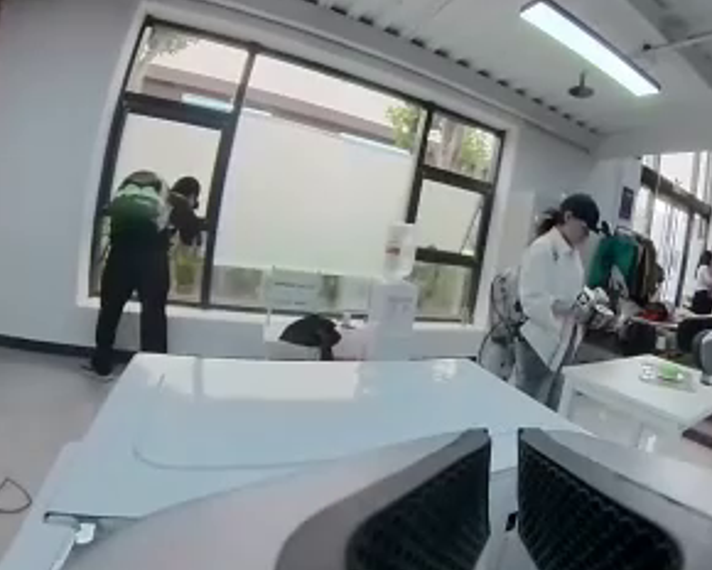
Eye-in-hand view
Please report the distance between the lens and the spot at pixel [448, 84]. 3.102 metres from the camera.
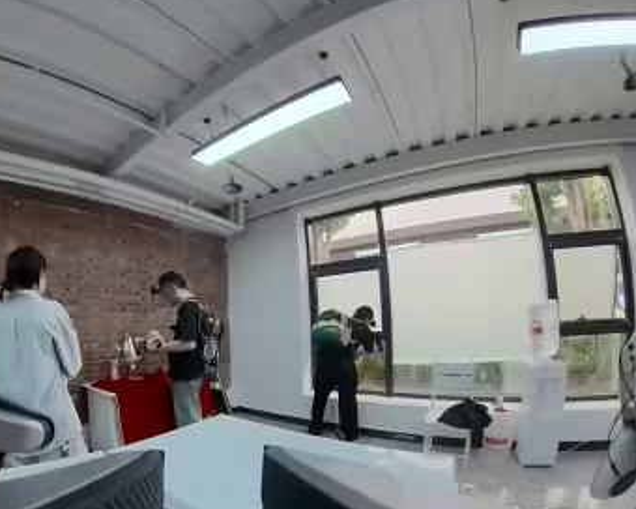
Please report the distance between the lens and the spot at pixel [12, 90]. 1.181 metres from the camera.
